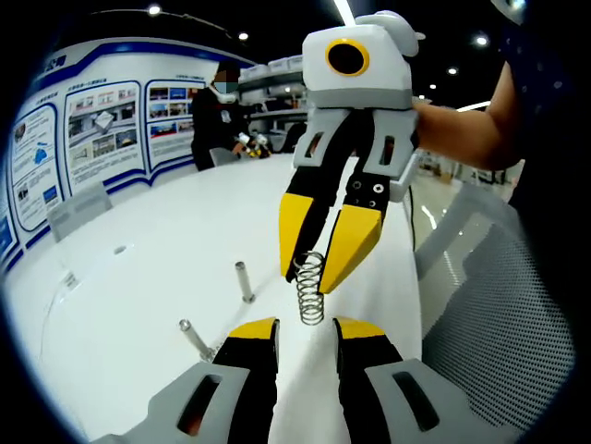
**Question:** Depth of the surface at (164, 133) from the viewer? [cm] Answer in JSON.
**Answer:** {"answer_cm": 170.9}

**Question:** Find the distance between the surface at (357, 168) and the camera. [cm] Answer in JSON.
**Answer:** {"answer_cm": 10.4}

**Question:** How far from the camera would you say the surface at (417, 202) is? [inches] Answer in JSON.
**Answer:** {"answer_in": 105.8}

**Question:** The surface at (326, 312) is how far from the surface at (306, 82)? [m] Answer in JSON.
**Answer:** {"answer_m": 0.234}

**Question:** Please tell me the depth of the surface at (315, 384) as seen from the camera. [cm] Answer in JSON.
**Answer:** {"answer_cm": 13.7}

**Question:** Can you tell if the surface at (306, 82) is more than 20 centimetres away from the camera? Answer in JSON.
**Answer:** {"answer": false}

